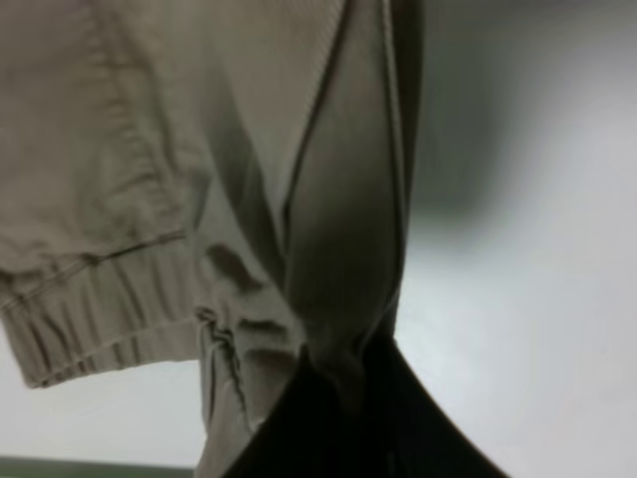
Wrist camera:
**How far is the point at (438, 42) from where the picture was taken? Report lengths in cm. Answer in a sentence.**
It's 23.1 centimetres away.

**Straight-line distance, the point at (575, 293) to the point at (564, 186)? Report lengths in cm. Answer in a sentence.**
That's roughly 4.4 centimetres.

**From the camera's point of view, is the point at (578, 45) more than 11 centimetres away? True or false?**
True.

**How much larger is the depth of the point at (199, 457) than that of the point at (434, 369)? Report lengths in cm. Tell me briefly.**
Around 4.5 centimetres, I think.

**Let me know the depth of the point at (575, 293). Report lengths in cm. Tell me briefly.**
24.5 centimetres.

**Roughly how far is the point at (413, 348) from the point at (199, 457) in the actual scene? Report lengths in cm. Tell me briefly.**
Roughly 13.0 centimetres in a straight line.

